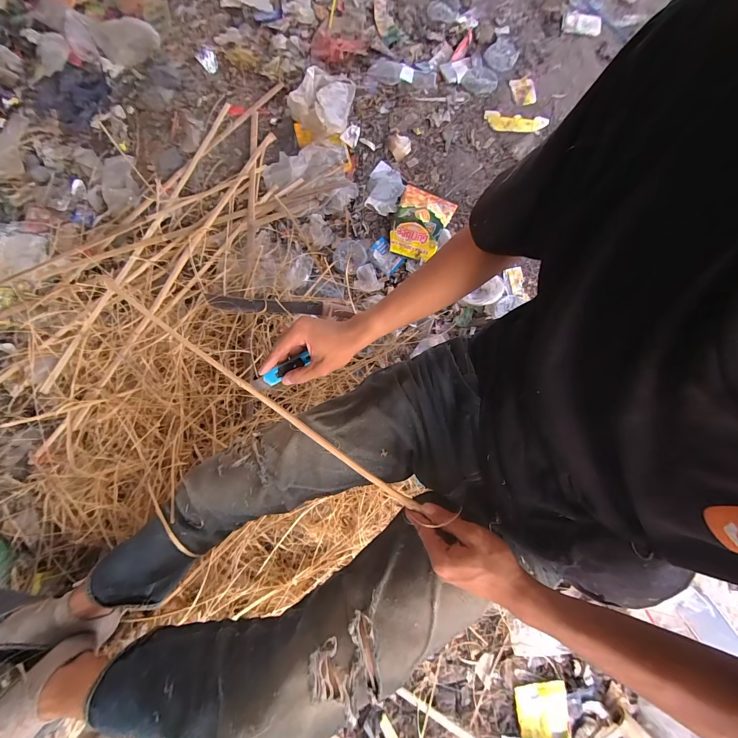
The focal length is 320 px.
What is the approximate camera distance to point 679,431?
0.763 feet

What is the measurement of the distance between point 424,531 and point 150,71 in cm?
135.3

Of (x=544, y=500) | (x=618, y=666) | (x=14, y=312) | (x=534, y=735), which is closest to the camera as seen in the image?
(x=618, y=666)

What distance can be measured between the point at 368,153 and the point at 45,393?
1017 mm

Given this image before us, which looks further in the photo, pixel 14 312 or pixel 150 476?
pixel 14 312

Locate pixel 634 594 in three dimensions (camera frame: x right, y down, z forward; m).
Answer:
(0.326, 0.277, 0.392)

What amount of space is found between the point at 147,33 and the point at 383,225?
92.2 cm

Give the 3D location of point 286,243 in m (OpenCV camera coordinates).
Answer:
(-0.225, -0.345, 0.875)

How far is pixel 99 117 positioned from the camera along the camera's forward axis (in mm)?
946

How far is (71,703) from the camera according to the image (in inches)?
19.08

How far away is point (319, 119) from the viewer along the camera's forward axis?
2.732ft

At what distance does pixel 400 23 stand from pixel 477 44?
0.24m

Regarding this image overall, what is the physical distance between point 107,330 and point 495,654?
1177 millimetres

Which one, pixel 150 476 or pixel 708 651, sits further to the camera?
pixel 150 476

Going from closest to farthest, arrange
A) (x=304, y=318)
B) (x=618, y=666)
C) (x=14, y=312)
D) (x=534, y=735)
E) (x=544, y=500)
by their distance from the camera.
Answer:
(x=618, y=666) → (x=544, y=500) → (x=304, y=318) → (x=534, y=735) → (x=14, y=312)

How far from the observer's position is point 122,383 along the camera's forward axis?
2.564ft

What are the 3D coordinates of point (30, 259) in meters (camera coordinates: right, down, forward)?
(-0.940, -0.303, 0.885)

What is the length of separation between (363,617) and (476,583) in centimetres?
14.5

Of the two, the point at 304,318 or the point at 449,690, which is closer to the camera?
the point at 304,318

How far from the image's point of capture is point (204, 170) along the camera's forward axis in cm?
89.4

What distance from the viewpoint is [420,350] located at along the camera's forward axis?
31.96 inches

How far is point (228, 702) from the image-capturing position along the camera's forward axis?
352 millimetres

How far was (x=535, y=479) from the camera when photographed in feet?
1.28
